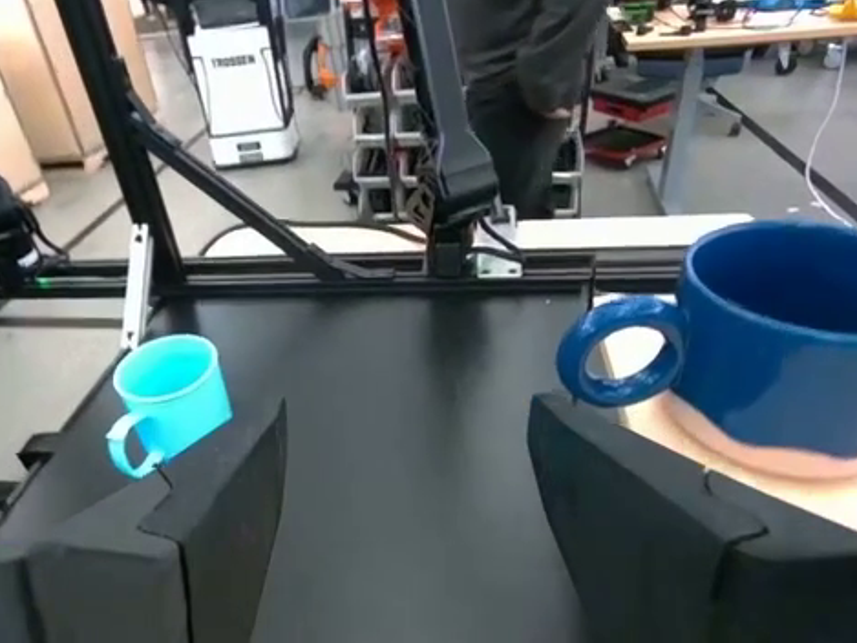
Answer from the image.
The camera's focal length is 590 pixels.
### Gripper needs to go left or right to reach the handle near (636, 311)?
Right!

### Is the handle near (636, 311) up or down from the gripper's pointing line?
The gripper should go down.

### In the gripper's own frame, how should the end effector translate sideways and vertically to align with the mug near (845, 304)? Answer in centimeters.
The gripper should go 24.5 centimeters to the right and 4.3 centimeters down.

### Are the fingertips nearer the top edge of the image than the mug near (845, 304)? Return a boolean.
False.

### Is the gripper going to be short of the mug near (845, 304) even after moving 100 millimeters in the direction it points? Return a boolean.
True

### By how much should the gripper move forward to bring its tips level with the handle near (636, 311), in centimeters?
It's 16.0 centimeters.

